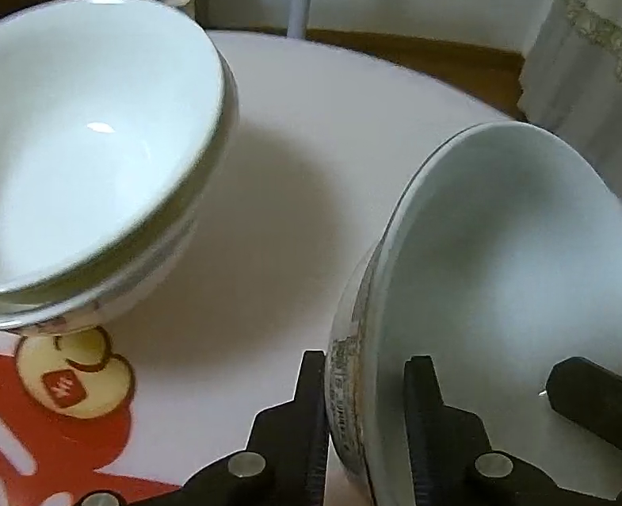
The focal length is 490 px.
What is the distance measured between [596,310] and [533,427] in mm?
45

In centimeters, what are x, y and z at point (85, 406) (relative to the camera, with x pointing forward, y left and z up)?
(14.2, 7.4, -4.9)

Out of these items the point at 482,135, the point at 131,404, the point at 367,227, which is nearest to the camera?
the point at 482,135

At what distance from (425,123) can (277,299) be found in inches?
4.54

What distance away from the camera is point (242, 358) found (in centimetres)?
15.6

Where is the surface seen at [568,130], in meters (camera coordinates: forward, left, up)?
(0.993, -0.586, 0.282)

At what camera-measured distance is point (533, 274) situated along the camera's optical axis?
0.487 ft

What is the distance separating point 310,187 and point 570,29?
1044 mm

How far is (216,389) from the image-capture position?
0.150 m

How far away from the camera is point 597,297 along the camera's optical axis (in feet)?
0.473

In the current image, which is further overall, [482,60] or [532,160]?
[482,60]

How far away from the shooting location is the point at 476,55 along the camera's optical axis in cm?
130.7

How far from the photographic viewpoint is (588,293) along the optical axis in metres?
0.145

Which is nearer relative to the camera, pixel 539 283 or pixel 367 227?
pixel 539 283

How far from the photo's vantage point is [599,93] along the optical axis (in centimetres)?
87.9

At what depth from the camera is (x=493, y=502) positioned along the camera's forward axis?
2.45 inches

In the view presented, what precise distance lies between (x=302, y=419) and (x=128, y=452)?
8.1 cm
